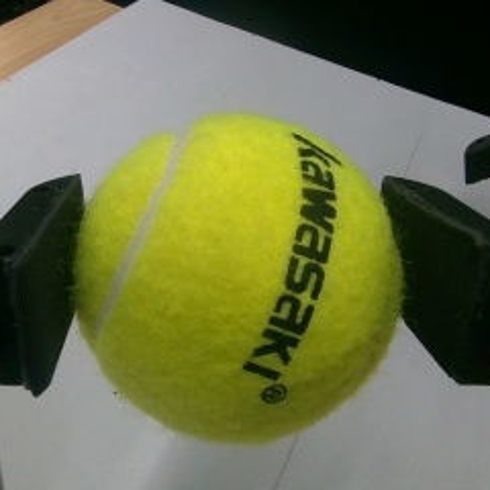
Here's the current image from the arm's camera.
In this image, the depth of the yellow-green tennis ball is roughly 74 mm.
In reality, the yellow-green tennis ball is 65 mm wide.
